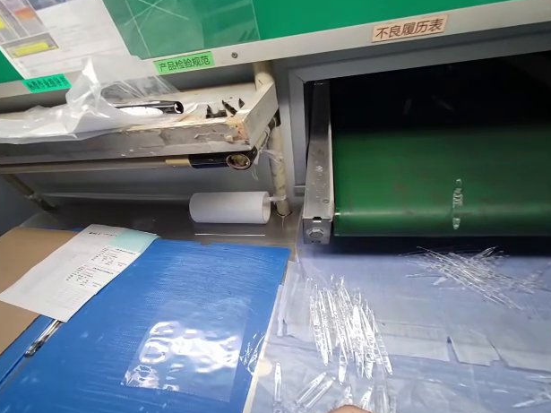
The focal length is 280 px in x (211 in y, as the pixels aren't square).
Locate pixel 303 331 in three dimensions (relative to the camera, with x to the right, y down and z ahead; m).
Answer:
(0.042, 0.240, 0.381)

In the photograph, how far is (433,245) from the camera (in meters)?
0.51

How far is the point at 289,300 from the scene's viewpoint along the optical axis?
426 millimetres

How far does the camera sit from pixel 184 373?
0.34m

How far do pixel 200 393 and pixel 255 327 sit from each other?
13.7cm

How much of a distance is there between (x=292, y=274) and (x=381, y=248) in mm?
175

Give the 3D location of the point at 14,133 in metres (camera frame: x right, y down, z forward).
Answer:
(-0.333, -0.124, 0.357)

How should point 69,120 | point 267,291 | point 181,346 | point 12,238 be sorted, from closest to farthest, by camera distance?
point 69,120
point 181,346
point 267,291
point 12,238

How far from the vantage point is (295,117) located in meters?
0.54

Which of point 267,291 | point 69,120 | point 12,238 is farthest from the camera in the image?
point 12,238

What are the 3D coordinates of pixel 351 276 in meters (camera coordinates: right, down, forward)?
(0.127, 0.156, 0.468)

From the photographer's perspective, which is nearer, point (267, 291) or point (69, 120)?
point (69, 120)

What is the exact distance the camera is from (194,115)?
0.45 meters

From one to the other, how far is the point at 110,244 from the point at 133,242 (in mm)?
59

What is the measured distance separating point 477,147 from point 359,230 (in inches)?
11.65

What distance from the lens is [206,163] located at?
1.234 ft

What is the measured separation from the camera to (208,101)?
1.612 ft

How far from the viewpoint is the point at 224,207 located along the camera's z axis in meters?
0.60

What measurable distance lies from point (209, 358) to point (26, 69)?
2.170ft

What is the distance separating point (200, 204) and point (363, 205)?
336 millimetres

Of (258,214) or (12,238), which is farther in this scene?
(12,238)

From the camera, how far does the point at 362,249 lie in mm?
524
